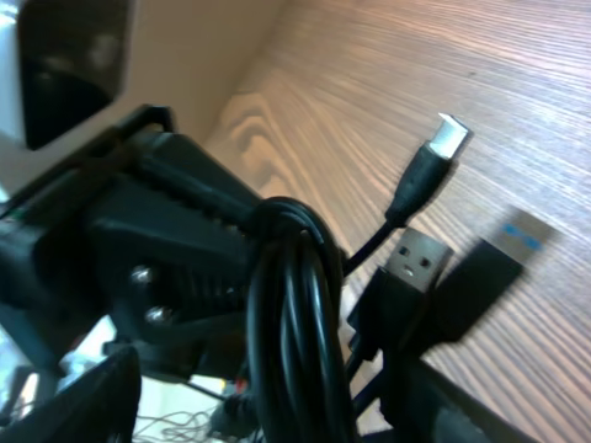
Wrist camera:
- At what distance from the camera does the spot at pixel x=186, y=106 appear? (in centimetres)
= 80.5
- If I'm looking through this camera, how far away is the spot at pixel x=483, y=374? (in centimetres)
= 27.4
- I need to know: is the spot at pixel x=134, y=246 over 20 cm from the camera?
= Nope.
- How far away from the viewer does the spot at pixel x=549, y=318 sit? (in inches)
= 10.1
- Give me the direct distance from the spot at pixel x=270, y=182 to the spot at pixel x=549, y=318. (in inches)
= 15.6
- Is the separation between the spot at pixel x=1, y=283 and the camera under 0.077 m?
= Nope.
